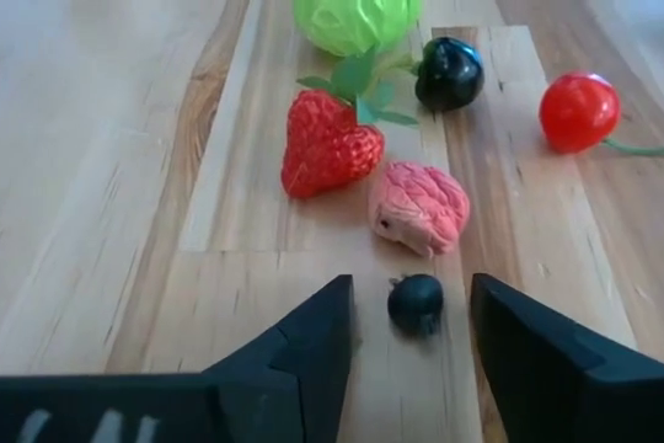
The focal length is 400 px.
The TCP must translate sideways to align with the small black berry, by one millimetre to the left.
